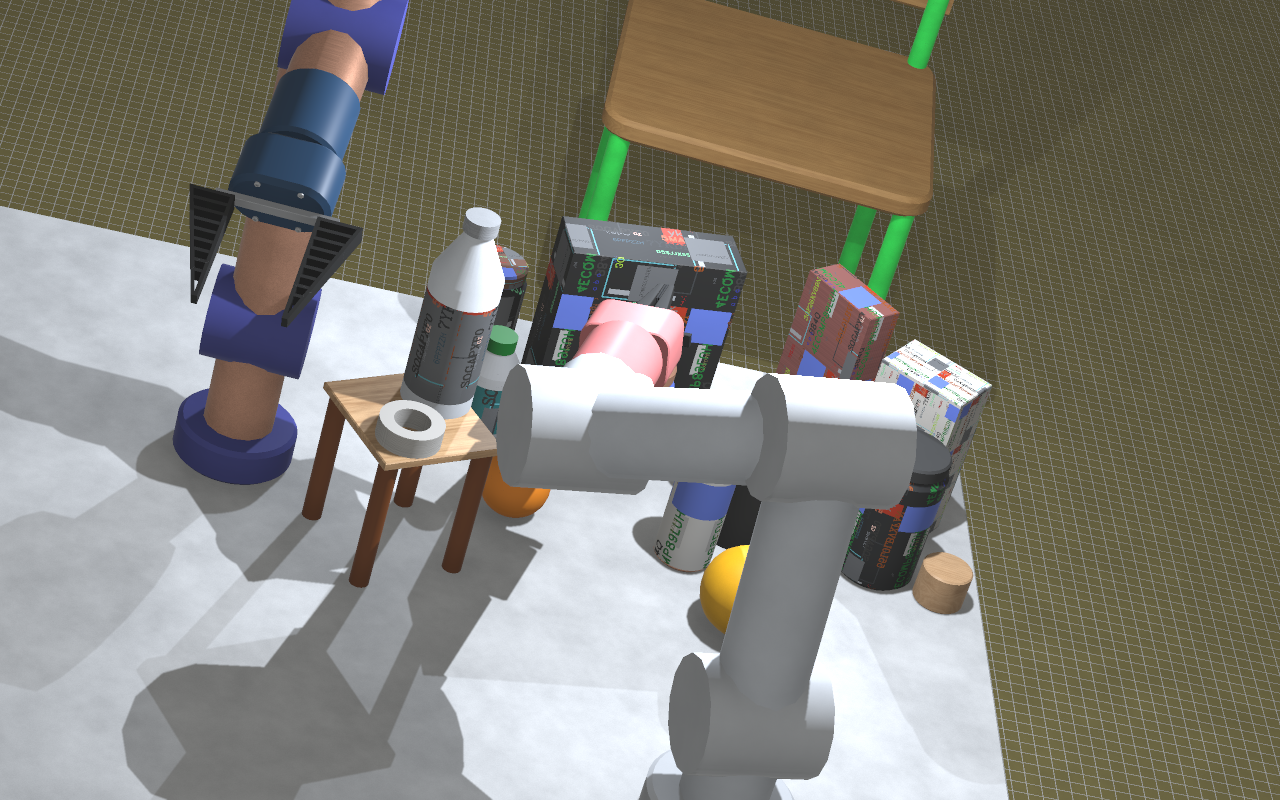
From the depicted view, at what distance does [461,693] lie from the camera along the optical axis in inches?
99.76

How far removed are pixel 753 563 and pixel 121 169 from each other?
7.483ft

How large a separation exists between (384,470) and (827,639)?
447 millimetres

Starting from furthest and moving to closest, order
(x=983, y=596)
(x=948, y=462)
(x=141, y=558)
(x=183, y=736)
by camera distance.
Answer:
(x=983, y=596) → (x=948, y=462) → (x=141, y=558) → (x=183, y=736)

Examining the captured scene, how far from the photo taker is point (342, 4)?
2.43 metres

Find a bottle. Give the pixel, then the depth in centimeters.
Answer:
(456, 319), 255.4 centimeters

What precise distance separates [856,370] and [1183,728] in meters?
1.27

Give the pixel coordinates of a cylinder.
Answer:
[942, 583]

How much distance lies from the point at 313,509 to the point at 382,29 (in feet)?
1.52

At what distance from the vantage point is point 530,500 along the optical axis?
8.938 feet

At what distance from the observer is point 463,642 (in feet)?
8.50

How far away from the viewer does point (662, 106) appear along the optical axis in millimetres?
3988

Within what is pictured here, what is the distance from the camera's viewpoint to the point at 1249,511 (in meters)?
4.43

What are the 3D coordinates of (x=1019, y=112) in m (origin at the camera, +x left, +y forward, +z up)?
(-0.655, 5.315, 0.496)

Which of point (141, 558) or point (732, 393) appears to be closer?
point (732, 393)

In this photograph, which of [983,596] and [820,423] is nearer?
[820,423]

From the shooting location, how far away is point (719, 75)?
4103 millimetres

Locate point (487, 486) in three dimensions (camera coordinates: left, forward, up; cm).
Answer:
(13.5, 272.7, -7.7)

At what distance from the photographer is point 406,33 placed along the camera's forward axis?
16.335ft
